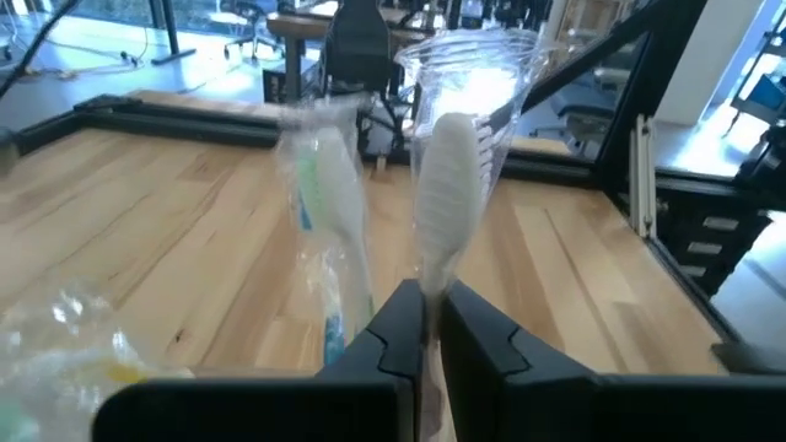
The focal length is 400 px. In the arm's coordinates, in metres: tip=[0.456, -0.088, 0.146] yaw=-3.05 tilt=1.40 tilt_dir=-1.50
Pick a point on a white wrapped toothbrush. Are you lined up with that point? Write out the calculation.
White wrapped toothbrush: pixel (445, 184)
Where the gripper would land if lowered straight down: (432, 294)
Offset right in the picture ≈ -0.002 m
Offset up in the picture ≈ 0.000 m
Picture right, in the arm's axes = (cos(yaw), sin(yaw)) = (cos(-3.05), sin(-3.05)) = (-0.996, -0.091)
Picture up, in the arm's axes = (-sin(yaw), cos(yaw)) = (0.091, -0.996)
Move = offset right × picture right + offset up × picture up = -0.002 × (-0.996, -0.091) + 0.000 × (0.091, -0.996) = (0.002, 0.000) m
Goal = tip + move = (0.456, -0.088) + (0.002, 0.000) = (0.458, -0.088) m
Length of the move = √(0.002² + 0.000²) = 0.002 m
Lined up (within 0.02 m)? 0.002 < 0.02, so yes
